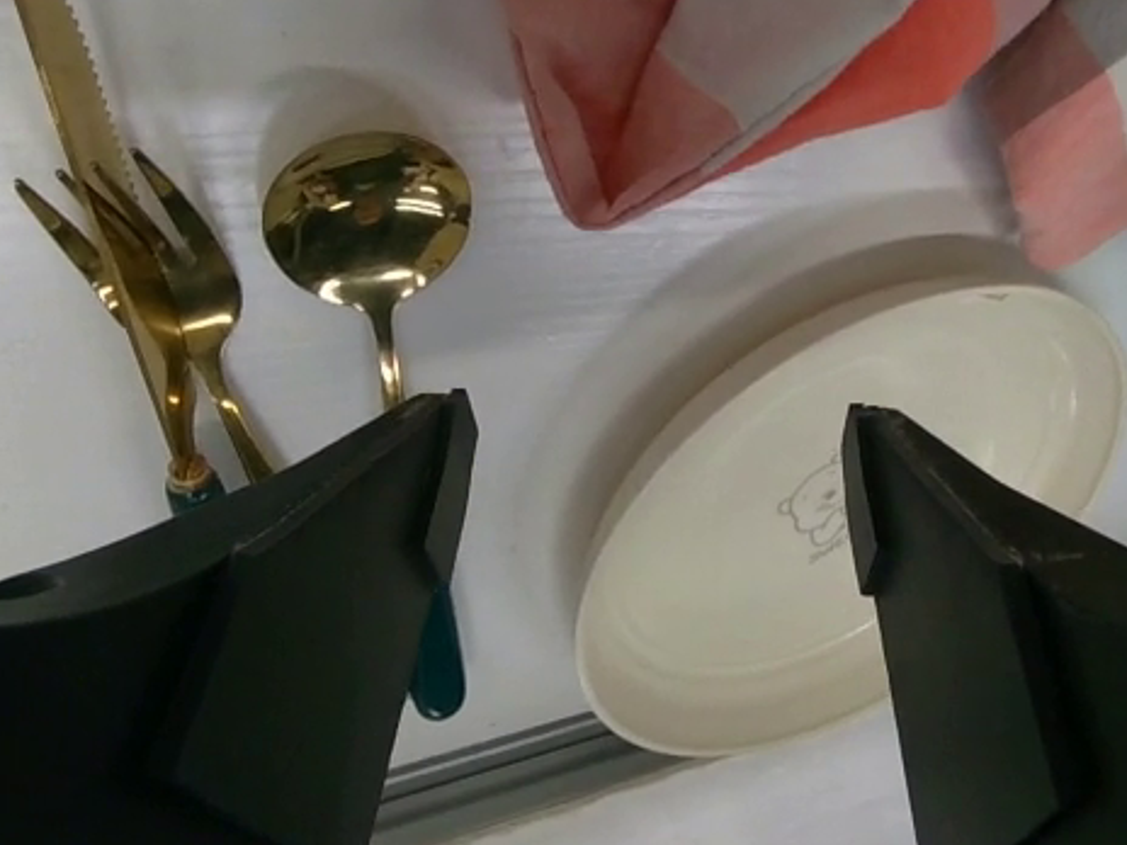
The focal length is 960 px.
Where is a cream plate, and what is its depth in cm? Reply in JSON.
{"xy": [725, 622], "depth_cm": 32.9}
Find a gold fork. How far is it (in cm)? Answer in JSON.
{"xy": [195, 270], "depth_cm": 18.1}
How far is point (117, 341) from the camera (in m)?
0.188
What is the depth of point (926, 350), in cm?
28.9
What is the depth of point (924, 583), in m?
0.107
